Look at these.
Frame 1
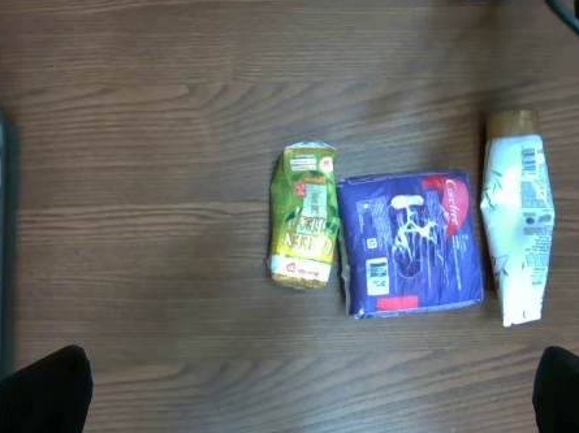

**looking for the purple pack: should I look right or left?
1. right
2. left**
1

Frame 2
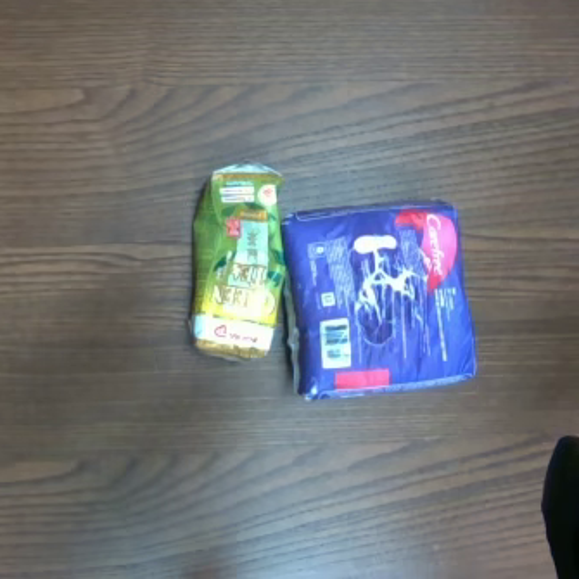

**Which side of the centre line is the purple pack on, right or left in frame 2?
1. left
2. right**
2

